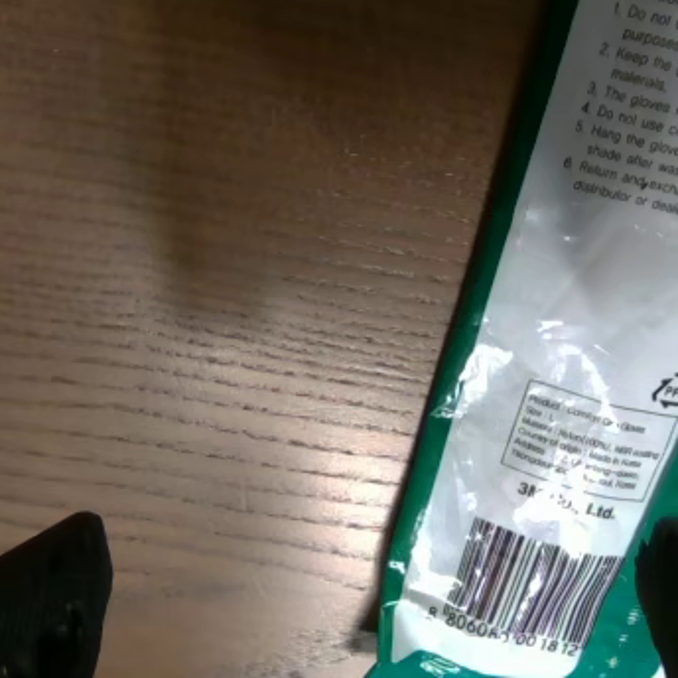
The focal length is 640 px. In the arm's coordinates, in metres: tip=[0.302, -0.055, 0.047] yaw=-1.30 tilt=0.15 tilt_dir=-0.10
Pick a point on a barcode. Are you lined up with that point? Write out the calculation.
Barcode: pixel (531, 590)
Going straight down, the gripper lands at: (353, 390)
Error right in the image ≈ 0.043 m
Error up in the image ≈ -0.049 m
Image right, in the arm's axes = (cos(yaw), sin(yaw)) = (cos(-1.30), sin(-1.30)) = (0.267, -0.964)
Image up, in the arm's axes = (-sin(yaw), cos(yaw)) = (0.964, 0.267)
Move = error right × image right + error up × image up = 0.043 × (0.267, -0.964) + (-0.049) × (0.964, 0.267) = (-0.036, -0.055) m
Goal = tip + move = (0.302, -0.055) + (-0.036, -0.055) = (0.266, -0.110) m
Length of the move = √((-0.036)² + (-0.055)²) = 0.066 m
Lined up (within 0.02 m)? 0.066 ≥ 0.02, so no
